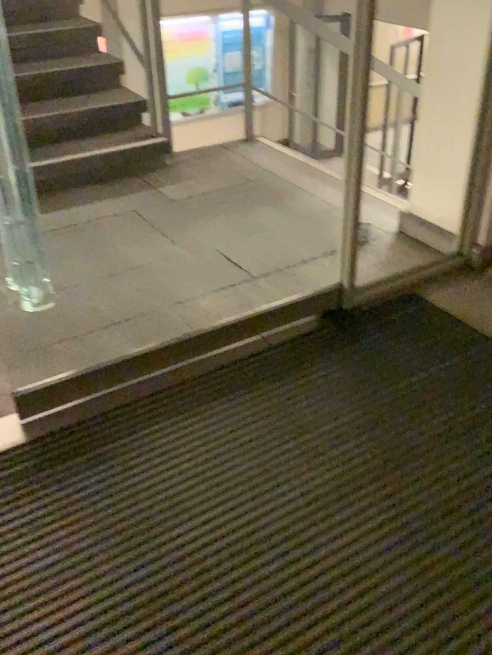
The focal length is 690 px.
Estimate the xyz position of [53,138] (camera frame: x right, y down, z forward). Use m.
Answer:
(-1.07, -1.05, 3.83)

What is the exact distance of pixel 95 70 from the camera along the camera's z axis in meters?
4.11

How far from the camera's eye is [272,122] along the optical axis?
4304 mm

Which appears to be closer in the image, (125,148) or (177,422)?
(177,422)

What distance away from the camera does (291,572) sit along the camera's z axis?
1699mm

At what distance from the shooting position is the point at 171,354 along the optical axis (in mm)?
2411

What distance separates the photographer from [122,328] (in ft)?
8.71

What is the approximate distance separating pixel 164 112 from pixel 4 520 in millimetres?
2795

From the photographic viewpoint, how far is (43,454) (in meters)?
2.05

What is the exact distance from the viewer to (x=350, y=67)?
7.20 ft

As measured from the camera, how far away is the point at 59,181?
3.76m

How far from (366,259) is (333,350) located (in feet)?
2.01

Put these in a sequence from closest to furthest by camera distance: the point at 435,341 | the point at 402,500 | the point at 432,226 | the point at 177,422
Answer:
the point at 402,500
the point at 177,422
the point at 435,341
the point at 432,226

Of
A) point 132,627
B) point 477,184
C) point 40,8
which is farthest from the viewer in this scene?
point 40,8

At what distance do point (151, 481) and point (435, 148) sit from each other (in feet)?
6.10

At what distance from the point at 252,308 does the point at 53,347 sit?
29.7 inches

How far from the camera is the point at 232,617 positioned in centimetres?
160

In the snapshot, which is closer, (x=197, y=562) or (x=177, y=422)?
(x=197, y=562)

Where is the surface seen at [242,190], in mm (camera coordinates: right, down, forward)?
(-18, -737, 3702)

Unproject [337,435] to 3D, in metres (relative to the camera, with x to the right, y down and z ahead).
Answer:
(0.27, 0.32, 2.09)

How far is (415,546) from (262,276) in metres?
1.42

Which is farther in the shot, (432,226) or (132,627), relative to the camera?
(432,226)

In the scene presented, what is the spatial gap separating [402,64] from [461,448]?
6.13ft
